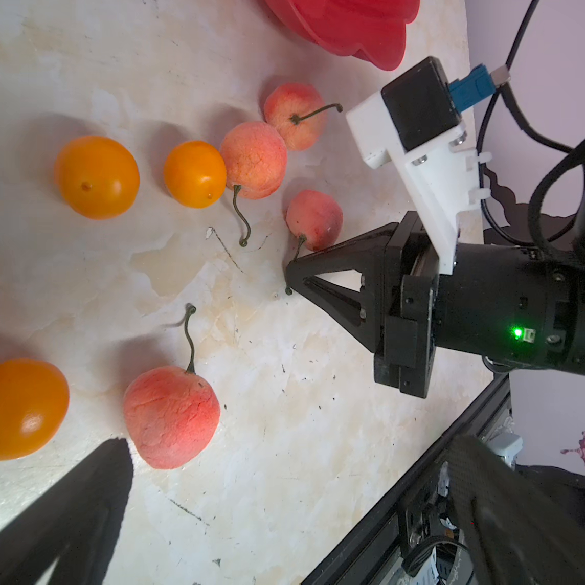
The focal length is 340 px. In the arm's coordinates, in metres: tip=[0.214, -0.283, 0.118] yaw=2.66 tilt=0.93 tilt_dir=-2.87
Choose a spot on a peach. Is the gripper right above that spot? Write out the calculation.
Peach: at (294, 106)
Going straight down, the gripper lands at: (164, 408)
Offset right in the picture ≈ 0.082 m
Offset up in the picture ≈ 0.159 m
Picture right, in the arm's axes = (cos(yaw), sin(yaw)) = (cos(2.66), sin(2.66)) = (-0.886, 0.463)
Picture up, in the arm's axes = (-sin(yaw), cos(yaw)) = (-0.463, -0.886)
Move = offset right × picture right + offset up × picture up = 0.082 × (-0.886, 0.463) + 0.159 × (-0.463, -0.886) = (-0.146, -0.103) m
Goal = tip + move = (0.214, -0.283) + (-0.146, -0.103) = (0.068, -0.386) m
Distance to move = √((-0.146)² + (-0.103)²) = 0.179 m
Lined up (within 0.02 m)? 0.179 ≥ 0.02, so no
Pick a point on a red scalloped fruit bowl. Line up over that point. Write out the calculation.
Red scalloped fruit bowl: at (352, 17)
Going straight down, the gripper lands at: (164, 408)
Offset right in the picture ≈ 0.161 m
Offset up in the picture ≈ 0.270 m
Picture right, in the arm's axes = (cos(yaw), sin(yaw)) = (cos(2.66), sin(2.66)) = (-0.886, 0.463)
Picture up, in the arm's axes = (-sin(yaw), cos(yaw)) = (-0.463, -0.886)
Move = offset right × picture right + offset up × picture up = 0.161 × (-0.886, 0.463) + 0.270 × (-0.463, -0.886) = (-0.268, -0.165) m
Goal = tip + move = (0.214, -0.283) + (-0.268, -0.165) = (-0.054, -0.448) m
Distance to move = √((-0.268)² + (-0.165)²) = 0.315 m
Already lined up (within 0.02 m)? 0.315 ≥ 0.02, so no
